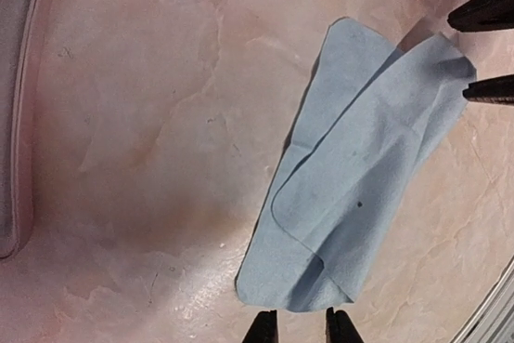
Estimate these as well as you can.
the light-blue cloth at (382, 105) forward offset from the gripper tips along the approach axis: 8.1 centimetres
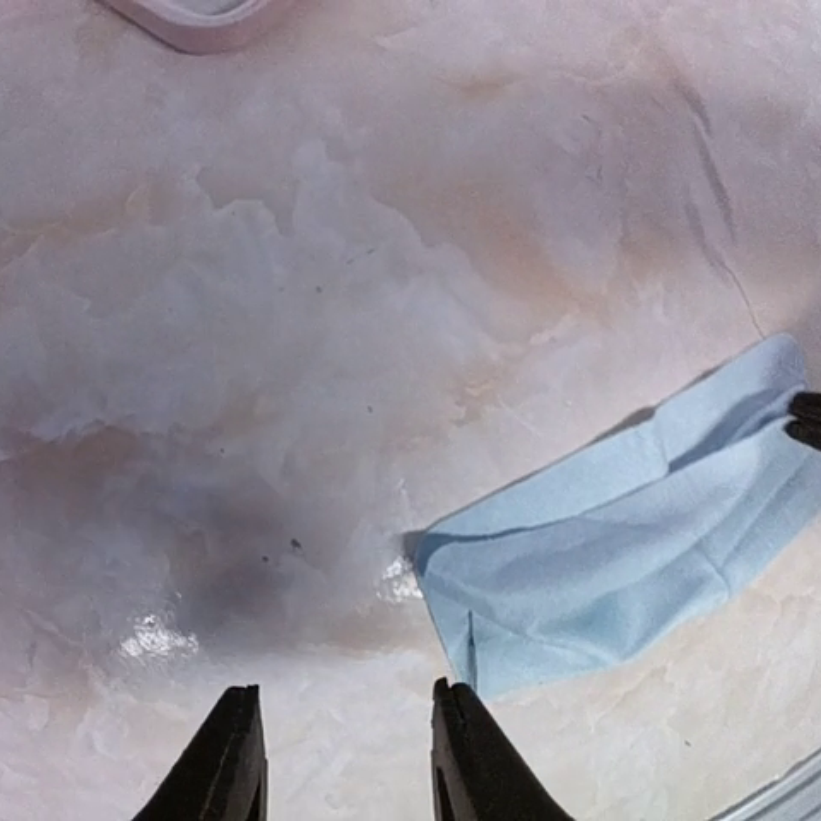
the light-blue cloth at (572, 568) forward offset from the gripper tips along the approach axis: 4.6 centimetres
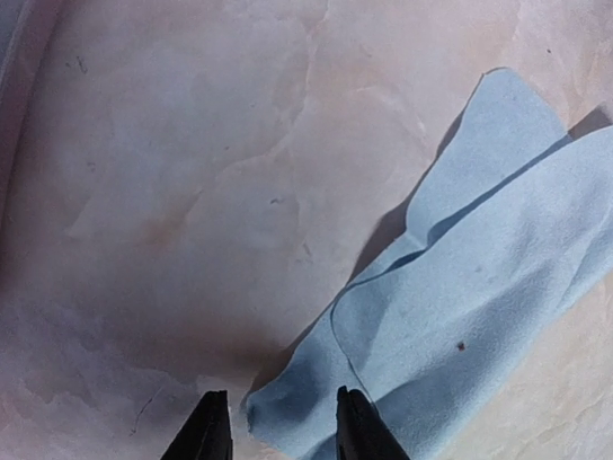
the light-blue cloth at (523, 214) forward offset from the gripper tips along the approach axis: 3.1 centimetres
